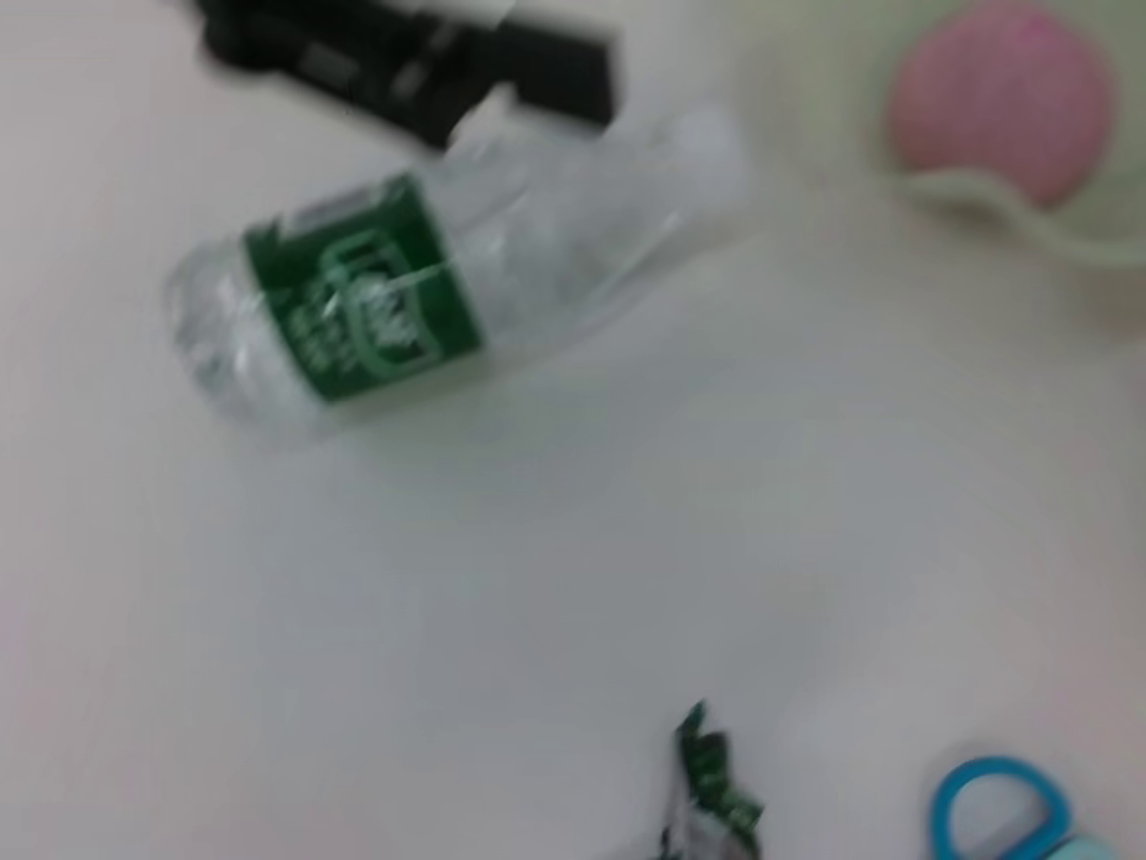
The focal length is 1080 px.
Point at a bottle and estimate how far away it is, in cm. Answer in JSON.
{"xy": [511, 240], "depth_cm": 31.0}
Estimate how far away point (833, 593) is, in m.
0.30
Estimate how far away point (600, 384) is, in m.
0.34
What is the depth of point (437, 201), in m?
0.31
